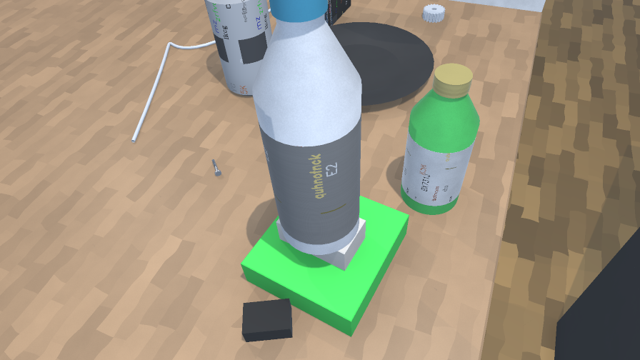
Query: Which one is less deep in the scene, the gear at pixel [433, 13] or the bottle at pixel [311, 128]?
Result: the bottle
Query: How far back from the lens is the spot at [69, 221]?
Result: 45.7 centimetres
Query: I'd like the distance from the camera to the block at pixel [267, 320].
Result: 35.1 centimetres
